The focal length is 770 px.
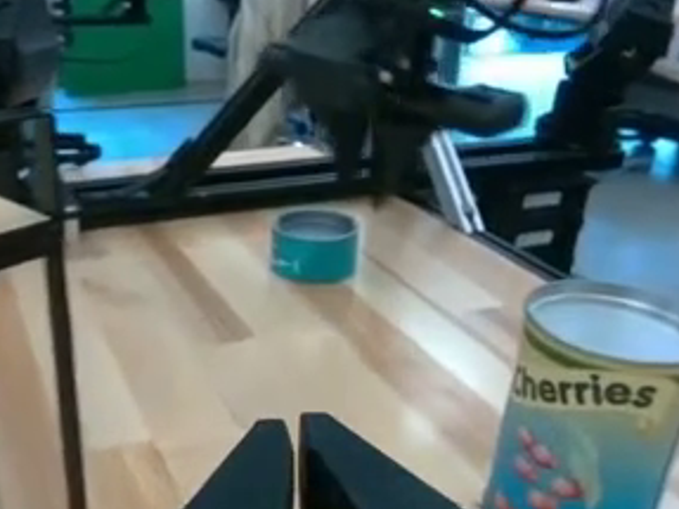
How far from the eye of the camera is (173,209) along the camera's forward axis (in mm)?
640

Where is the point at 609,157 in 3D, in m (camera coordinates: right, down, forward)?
(0.274, -0.098, 0.859)

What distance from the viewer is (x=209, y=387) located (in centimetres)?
41.2

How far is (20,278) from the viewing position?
0.518 metres

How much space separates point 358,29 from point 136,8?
58.52 inches

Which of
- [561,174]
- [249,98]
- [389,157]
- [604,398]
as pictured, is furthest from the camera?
[561,174]

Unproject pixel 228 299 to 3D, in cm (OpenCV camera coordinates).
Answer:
(-7.6, 3.0, 51.0)

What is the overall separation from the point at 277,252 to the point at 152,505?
0.259m

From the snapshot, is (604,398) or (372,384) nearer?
(604,398)

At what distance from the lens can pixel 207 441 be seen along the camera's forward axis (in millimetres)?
367

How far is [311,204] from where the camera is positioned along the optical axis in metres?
0.705

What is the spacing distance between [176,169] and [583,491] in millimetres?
441

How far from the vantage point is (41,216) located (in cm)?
22.9

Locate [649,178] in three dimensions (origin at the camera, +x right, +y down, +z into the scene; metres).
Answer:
(1.368, -0.330, 3.744)

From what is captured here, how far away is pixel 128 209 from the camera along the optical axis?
2.032 feet

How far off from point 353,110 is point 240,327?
17.2cm

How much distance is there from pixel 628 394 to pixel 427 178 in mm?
459

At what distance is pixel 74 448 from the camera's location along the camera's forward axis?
261mm

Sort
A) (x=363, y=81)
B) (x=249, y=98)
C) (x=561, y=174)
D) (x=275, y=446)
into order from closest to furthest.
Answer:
(x=275, y=446), (x=363, y=81), (x=249, y=98), (x=561, y=174)

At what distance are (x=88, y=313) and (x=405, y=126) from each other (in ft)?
0.787

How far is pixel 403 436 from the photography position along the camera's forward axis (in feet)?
1.274

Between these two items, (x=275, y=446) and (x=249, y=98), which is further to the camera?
(x=249, y=98)

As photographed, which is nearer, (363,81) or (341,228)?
(363,81)
